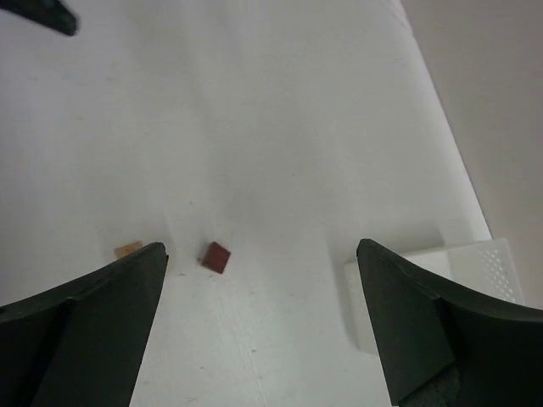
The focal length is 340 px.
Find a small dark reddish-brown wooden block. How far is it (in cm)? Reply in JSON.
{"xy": [215, 259], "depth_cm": 39.6}
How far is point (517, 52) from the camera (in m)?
0.470
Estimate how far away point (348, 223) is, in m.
0.483
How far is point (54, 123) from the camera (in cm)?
38.2
